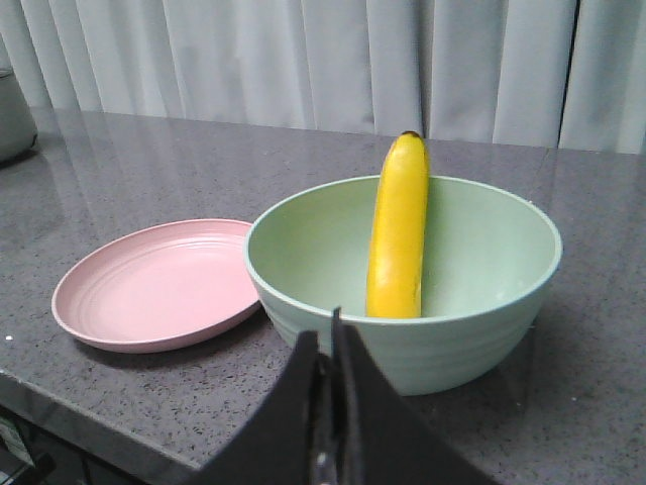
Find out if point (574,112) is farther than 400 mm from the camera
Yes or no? Yes.
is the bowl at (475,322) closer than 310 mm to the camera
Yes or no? Yes.
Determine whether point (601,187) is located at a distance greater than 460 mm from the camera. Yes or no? Yes.
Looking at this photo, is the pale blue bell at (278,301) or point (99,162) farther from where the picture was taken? I can't spot any pale blue bell.
